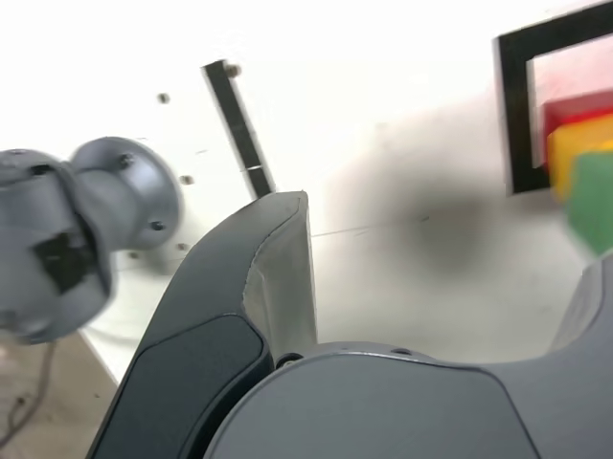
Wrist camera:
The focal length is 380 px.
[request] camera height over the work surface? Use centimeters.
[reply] 27
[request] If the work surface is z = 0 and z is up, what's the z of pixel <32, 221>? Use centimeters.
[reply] 11
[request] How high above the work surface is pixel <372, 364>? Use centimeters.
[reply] 23
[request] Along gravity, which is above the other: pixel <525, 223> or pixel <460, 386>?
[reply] pixel <460, 386>
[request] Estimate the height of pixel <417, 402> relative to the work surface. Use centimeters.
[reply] 23
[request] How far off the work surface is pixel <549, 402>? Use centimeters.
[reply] 23
